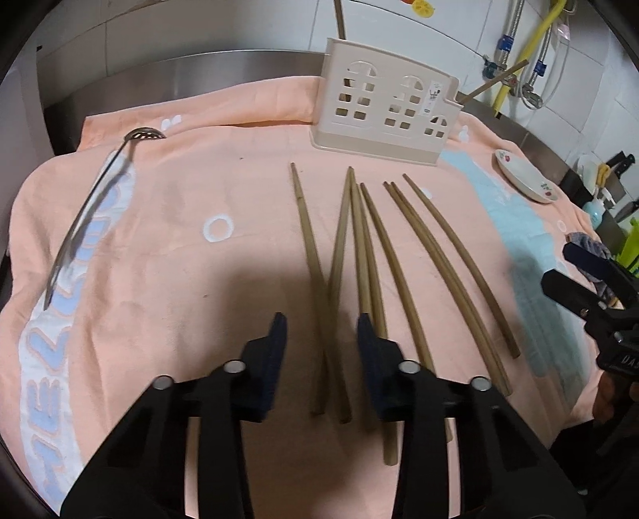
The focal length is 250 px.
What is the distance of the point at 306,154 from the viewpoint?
10.58 inches

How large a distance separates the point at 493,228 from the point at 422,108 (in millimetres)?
174

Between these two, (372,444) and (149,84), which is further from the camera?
(149,84)

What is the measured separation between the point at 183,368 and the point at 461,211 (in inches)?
12.21

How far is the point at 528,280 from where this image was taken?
0.21 m

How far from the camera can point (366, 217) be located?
0.21 m

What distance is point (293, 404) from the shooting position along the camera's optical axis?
11.3 centimetres

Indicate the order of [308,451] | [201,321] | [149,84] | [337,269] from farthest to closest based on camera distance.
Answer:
[149,84] > [337,269] > [201,321] > [308,451]

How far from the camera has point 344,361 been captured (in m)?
0.13

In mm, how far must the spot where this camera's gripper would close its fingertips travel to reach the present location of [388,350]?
50

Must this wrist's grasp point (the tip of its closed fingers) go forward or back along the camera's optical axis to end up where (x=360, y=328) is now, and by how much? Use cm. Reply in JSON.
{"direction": "back", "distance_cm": 2.5}

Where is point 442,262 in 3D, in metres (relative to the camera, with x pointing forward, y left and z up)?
(0.195, -0.104, -0.004)

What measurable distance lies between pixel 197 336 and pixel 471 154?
1.814 feet

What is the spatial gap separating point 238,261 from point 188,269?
1.43 inches

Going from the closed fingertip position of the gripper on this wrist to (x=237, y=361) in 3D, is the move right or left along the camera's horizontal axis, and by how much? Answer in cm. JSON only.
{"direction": "left", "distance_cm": 3.0}

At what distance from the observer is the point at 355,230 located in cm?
20.0

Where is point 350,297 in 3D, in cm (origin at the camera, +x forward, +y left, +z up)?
(16.1, -1.9, -2.6)

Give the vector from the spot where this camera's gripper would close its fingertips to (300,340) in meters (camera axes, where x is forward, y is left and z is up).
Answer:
(0.006, 0.012, -0.013)

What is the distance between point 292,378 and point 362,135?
0.28m

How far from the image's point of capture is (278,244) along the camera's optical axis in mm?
178

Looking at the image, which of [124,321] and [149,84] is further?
[149,84]

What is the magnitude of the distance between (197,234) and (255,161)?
0.374 ft

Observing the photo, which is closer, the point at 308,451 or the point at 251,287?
the point at 308,451

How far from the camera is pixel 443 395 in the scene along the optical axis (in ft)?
0.20

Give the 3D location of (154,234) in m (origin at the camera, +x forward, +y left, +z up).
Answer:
(0.162, 0.133, 0.019)

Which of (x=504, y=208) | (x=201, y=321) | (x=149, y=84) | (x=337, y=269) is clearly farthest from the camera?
(x=504, y=208)

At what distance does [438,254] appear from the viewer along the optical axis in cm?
19.9
